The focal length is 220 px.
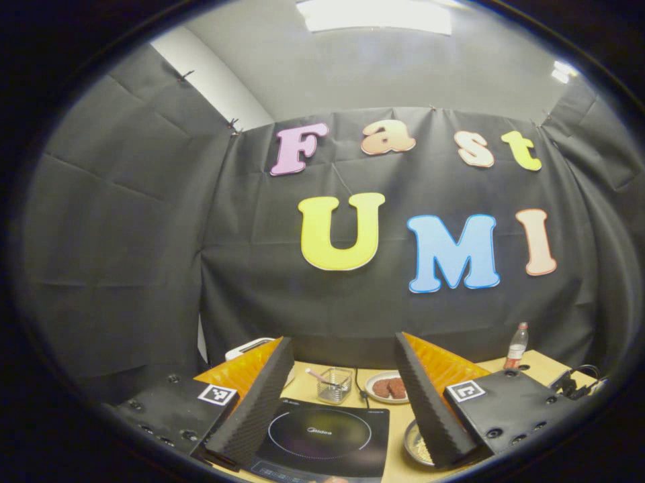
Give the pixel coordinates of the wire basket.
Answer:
(334, 384)

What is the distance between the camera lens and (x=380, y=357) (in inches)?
26.51

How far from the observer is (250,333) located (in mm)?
814

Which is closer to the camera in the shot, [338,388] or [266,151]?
[338,388]

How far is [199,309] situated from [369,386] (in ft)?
2.716

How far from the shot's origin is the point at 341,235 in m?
0.814

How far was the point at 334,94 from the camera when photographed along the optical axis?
6.709 feet

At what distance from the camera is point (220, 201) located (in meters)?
1.004

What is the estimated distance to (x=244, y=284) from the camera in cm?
84.9

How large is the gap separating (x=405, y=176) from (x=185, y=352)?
50.00 inches

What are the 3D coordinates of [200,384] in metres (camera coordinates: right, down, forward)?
(-0.060, 0.075, 0.067)

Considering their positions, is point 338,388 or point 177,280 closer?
point 338,388

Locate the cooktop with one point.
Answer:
(324,436)

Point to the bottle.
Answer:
(517, 345)

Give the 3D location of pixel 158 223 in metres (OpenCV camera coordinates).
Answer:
(-0.696, -0.088, 0.715)

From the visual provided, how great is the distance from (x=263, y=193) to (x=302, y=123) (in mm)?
587

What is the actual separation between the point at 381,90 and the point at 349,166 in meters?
1.918

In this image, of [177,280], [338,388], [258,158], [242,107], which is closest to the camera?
[338,388]

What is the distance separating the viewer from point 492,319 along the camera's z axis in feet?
1.845

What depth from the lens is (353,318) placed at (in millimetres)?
729
